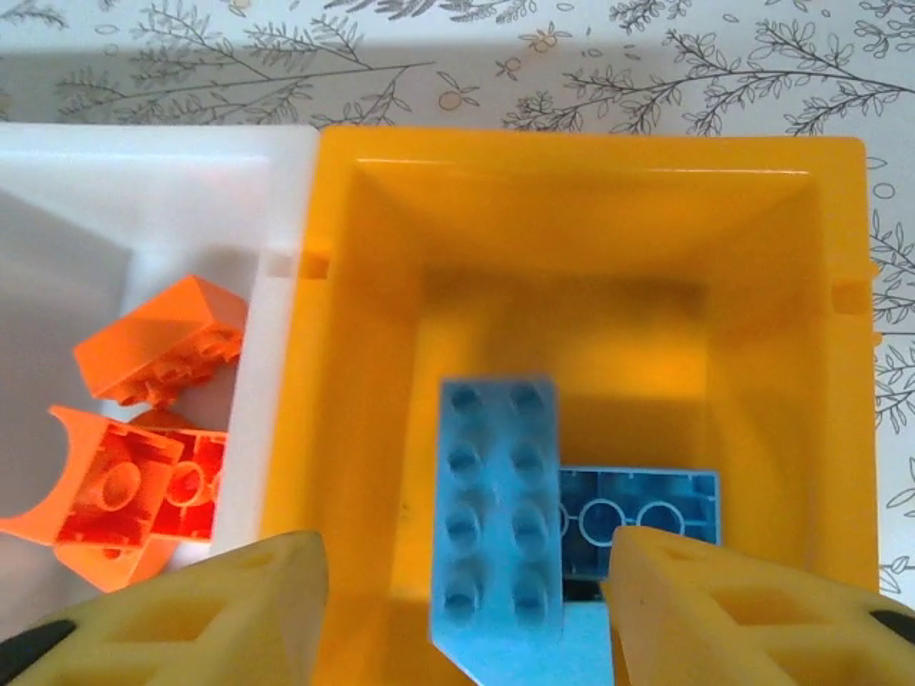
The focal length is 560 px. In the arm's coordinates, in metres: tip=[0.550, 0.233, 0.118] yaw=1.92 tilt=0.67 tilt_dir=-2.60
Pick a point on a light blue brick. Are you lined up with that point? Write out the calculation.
Light blue brick: pixel (495, 500)
Going straight down, the gripper lands at: (496, 525)
Error right in the picture ≈ 0.000 m
Error up in the picture ≈ 0.006 m
Picture right, in the arm's axes = (cos(yaw), sin(yaw)) = (cos(1.92), sin(1.92)) = (-0.342, 0.940)
Picture up, in the arm's axes = (-sin(yaw), cos(yaw)) = (-0.940, -0.342)
Move = error right × picture right + error up × picture up = 0.000 × (-0.342, 0.940) + 0.006 × (-0.940, -0.342) = (-0.006, -0.002) m
Target = tip + move = (0.550, 0.233) + (-0.006, -0.002) = (0.544, 0.231) m
Distance to move = √((-0.006)² + (-0.002)²) = 0.006 m
Lined up (within 0.02 m)? 0.006 < 0.02, so yes
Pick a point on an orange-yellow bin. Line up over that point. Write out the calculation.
Orange-yellow bin: pixel (572, 143)
Going straight down, the gripper lands at: (496, 525)
Error right in the picture ≈ 0.022 m
Error up in the picture ≈ 0.084 m
Picture right, in the arm's axes = (cos(yaw), sin(yaw)) = (cos(1.92), sin(1.92)) = (-0.342, 0.940)
Picture up, in the arm's axes = (-sin(yaw), cos(yaw)) = (-0.940, -0.342)
Move = error right × picture right + error up × picture up = 0.022 × (-0.342, 0.940) + 0.084 × (-0.940, -0.342) = (-0.086, -0.008) m
Target = tip + move = (0.550, 0.233) + (-0.086, -0.008) = (0.464, 0.225) m
Distance to move = √((-0.086)² + (-0.008)²) = 0.086 m
Lined up before the move (within 0.02 m)? 0.086 ≥ 0.02, so no
